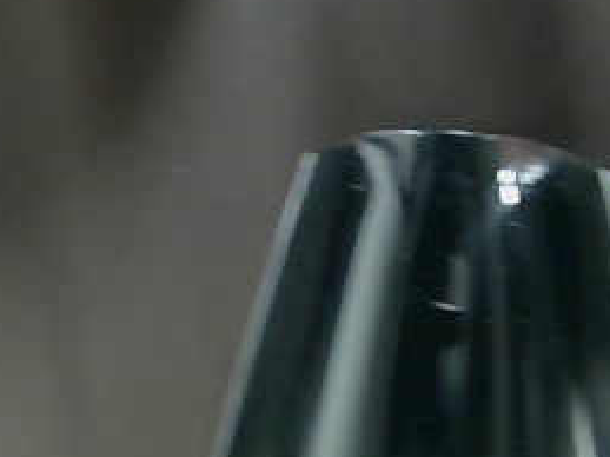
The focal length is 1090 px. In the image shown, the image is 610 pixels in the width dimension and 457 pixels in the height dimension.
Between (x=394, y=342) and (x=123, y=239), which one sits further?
(x=123, y=239)

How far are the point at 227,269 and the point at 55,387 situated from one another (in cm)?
5.4

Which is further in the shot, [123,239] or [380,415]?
[123,239]

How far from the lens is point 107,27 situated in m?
0.28

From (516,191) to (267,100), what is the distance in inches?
2.61

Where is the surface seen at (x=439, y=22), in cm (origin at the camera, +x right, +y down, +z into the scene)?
(3.3, -5.1, 27.8)

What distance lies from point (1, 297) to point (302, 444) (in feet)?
0.30

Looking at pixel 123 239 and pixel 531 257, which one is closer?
pixel 531 257

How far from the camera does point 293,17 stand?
0.28m

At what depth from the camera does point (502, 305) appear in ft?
0.81

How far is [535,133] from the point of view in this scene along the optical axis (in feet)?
0.90

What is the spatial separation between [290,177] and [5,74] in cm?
7.9

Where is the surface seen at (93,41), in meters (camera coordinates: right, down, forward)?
(-0.055, -0.048, 0.281)

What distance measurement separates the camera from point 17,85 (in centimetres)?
28.1

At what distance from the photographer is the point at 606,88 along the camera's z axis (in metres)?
0.28

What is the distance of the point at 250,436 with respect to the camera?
0.824 ft

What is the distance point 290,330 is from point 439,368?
0.04m

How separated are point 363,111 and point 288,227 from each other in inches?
1.44

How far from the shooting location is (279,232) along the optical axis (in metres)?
0.27

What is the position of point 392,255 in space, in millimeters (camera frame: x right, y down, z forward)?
(19, 6, 247)

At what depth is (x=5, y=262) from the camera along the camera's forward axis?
0.28m
